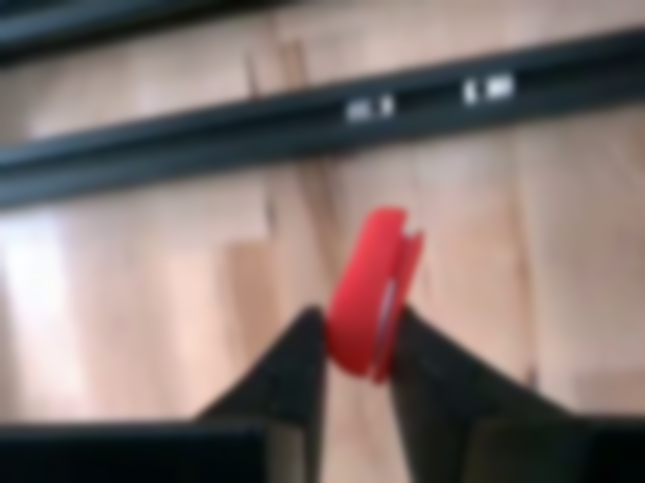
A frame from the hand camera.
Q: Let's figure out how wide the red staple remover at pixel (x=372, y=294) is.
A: around 15mm
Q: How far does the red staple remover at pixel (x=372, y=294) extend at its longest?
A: around 40mm
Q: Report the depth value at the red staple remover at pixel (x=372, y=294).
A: around 99mm
